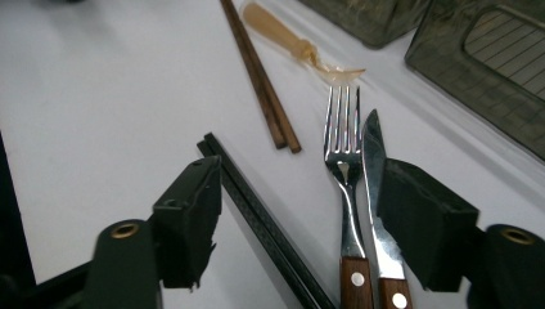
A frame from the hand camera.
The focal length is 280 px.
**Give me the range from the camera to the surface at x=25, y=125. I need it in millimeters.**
about 197 mm

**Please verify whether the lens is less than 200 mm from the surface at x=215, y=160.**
yes

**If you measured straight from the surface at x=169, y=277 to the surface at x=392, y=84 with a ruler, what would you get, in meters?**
about 0.195 m

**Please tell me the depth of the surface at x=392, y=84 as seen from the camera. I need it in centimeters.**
about 20.5 cm

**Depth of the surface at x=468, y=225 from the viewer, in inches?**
about 2.6 in

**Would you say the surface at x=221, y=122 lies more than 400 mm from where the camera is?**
no

